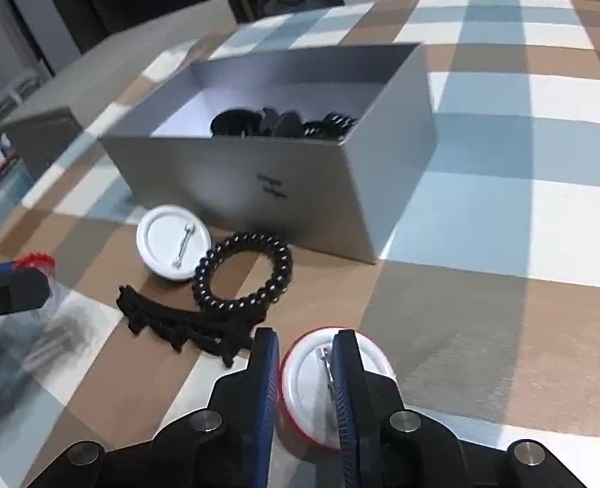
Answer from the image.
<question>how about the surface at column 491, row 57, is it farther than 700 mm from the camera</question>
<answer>No.</answer>
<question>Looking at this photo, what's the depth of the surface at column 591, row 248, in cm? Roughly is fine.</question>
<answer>14 cm.</answer>
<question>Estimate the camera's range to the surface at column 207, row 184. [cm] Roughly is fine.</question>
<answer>20 cm.</answer>
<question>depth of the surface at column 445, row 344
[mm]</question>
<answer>143 mm.</answer>
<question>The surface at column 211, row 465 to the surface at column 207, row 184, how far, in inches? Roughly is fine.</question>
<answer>6 in.</answer>
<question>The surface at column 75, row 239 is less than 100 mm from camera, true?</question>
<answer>No.</answer>
